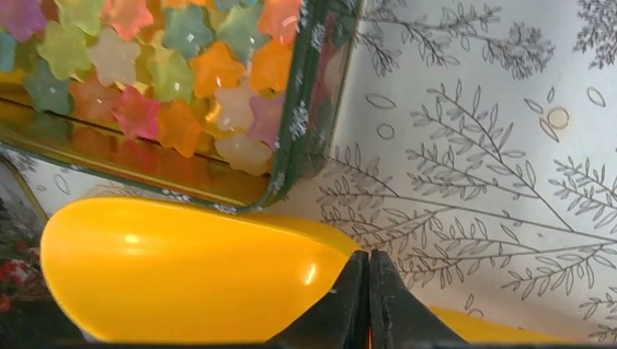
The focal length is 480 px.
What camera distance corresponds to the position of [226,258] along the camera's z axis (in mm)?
163

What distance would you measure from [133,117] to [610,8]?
7.05 inches

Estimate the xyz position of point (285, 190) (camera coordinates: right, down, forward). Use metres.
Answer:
(-0.006, 0.005, 0.146)

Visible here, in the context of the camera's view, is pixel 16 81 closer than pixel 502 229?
No

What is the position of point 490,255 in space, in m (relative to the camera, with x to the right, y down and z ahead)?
(0.070, 0.031, 0.175)

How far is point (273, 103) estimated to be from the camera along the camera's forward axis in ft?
0.565

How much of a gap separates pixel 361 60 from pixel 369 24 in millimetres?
13

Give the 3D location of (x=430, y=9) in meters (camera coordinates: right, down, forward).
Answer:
(0.043, -0.059, 0.167)

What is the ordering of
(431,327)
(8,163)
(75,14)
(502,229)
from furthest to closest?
(8,163)
(75,14)
(502,229)
(431,327)

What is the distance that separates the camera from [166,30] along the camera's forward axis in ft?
0.621

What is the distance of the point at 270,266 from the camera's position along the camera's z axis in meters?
0.162

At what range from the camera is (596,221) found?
0.527ft

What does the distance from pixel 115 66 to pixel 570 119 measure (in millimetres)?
172

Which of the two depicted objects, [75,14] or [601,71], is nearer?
[601,71]

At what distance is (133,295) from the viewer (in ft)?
0.552

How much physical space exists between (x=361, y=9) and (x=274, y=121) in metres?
0.052

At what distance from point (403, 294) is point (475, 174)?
8.5cm

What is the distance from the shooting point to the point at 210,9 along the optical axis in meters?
0.183

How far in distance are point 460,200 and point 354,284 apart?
0.083 m

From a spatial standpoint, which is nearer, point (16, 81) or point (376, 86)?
point (376, 86)

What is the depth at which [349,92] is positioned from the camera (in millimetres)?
181

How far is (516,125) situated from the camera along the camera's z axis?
164 mm

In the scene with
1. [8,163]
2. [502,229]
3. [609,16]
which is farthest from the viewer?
[8,163]
